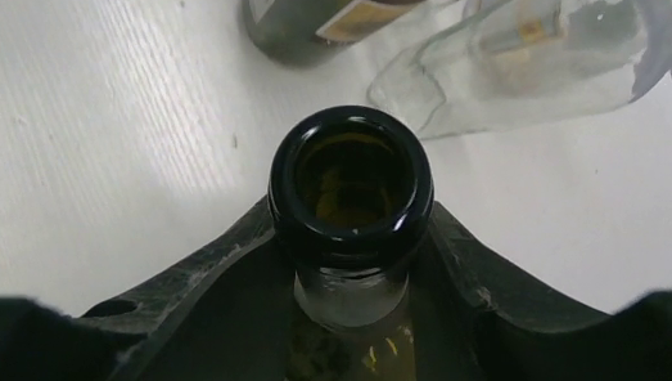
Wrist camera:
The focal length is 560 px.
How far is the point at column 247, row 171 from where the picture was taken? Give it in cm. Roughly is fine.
The point at column 247, row 171 sits about 35 cm away.

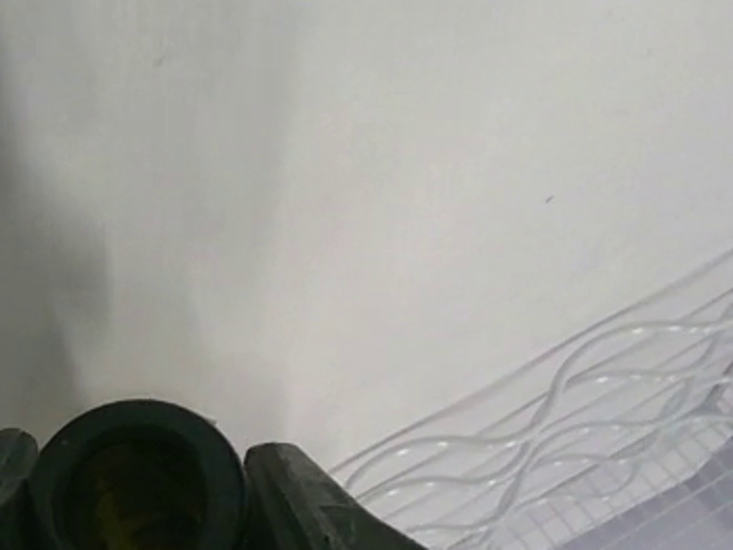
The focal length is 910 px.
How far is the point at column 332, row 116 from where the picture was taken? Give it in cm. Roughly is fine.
The point at column 332, row 116 sits about 19 cm away.

